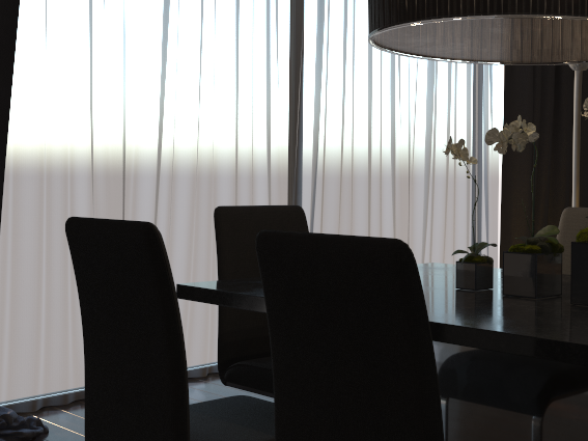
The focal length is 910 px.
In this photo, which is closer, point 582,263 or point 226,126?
point 582,263

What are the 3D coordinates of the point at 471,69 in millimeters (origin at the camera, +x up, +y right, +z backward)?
(1116, 1292, -6587)

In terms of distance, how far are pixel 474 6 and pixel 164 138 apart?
10.2 ft

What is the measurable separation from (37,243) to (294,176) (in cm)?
160

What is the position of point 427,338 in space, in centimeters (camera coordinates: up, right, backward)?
(-17, 20, -134)

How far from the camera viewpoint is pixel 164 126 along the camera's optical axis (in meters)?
4.87

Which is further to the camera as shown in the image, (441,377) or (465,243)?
(465,243)

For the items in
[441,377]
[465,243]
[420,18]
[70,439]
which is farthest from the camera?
[465,243]

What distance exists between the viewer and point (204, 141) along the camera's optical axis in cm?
503

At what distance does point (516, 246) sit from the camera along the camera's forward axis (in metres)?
2.27

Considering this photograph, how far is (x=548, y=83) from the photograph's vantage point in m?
6.76

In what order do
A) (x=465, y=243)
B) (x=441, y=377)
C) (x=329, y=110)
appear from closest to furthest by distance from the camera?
1. (x=441, y=377)
2. (x=329, y=110)
3. (x=465, y=243)

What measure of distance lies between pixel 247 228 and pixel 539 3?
1.49 m

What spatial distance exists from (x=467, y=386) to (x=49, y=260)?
2.61m

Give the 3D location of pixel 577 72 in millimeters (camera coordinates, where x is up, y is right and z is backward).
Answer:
(853, 1613, -5039)

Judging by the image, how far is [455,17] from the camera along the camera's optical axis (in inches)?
77.7

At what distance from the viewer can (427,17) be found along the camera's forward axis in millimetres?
2024

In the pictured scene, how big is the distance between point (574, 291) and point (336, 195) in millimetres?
3622

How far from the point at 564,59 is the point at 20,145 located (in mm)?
2672

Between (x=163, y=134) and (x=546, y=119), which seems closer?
(x=163, y=134)

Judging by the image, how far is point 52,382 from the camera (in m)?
4.51

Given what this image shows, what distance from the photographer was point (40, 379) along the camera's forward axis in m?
4.45

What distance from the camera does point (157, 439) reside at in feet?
6.41
